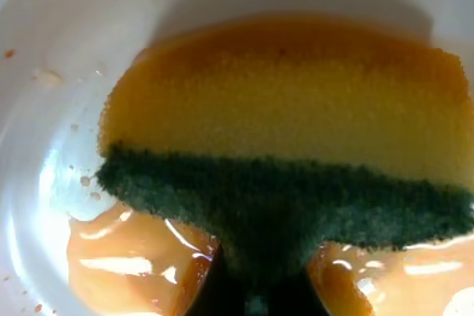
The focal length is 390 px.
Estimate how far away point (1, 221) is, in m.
0.089
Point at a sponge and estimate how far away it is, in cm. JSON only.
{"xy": [291, 129], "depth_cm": 7.2}
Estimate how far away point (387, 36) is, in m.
0.074
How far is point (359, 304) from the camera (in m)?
0.103
